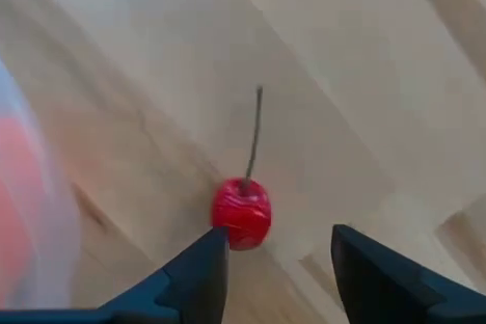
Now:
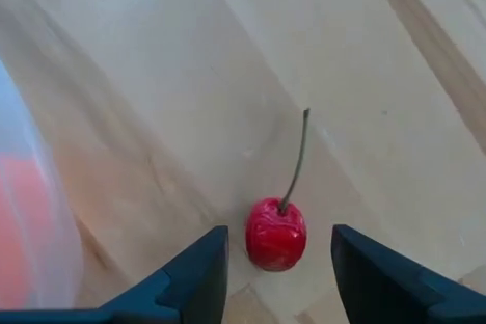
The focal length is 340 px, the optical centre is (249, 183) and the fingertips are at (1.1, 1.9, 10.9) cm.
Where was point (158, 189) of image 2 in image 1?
[152, 147]
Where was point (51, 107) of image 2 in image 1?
[36, 69]
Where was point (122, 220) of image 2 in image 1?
[117, 181]
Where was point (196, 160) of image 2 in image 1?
[189, 117]
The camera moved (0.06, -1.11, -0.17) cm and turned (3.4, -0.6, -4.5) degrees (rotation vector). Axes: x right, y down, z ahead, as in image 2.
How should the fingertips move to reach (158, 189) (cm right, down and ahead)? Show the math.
Same point in image 1: (152, 147)
Lens distortion: small
Without the rotation = (152, 147) rotated by (-3.4, 0.6, 4.5) degrees = (159, 160)
Shift in y = 160 - 189 = -29 px
Pixels from centre = 160 - 183 = -23 px
Depth = (focal length * move down - pixels from centre * move ahead) / shift = (340 * (-1.11) - (-23) * (-0.17)) / (-29) = (-377.4 - 3.91) / (-29) = -381.31 / (-29) = 13.1 cm
Right of the camera = (x - centre x) * depth / focal length = (158 - 249) * 13.1 / 340 = -3.5 cm
Down from the camera = (y - centre y) * depth / focal length = (189 - 183) * 13.1 / 340 = 0.2 cm
Offset = (right, down, depth) - fingertips = (-3.5, 0.2, 13.1) - (1.1, 1.9, 10.9) = (-4.6, -1.7, 2.2) cm
If I closed now, would that point be between the fingertips? no
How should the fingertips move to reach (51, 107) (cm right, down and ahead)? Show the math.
Same point in image 1: (36, 69)
Lens distortion: small
Without the rotation = (36, 69) rotated by (-3.4, 0.6, 4.5) degrees = (53, 76)
Shift in y = 76 - 107 = -31 px
Pixels from centre = 76 - 183 = -107 px
Depth = (focal length * move down - pixels from centre * move ahead) / shift = (340 * (-1.11) - (-107) * (-0.17)) / (-31) = (-377.4 - 18.19) / (-31) = -395.59 / (-31) = 12.8 cm
Right of the camera = (x - centre x) * depth / focal length = (51 - 249) * 12.8 / 340 = -7.5 cm
Down from the camera = (y - centre y) * depth / focal length = (107 - 183) * 12.8 / 340 = -2.9 cm
Offset = (right, down, depth) - fingertips = (-7.5, -2.9, 12.8) - (1.1, 1.9, 10.9) = (-8.6, -4.8, 1.9) cm
If I closed now, would that point be between the fingertips? no
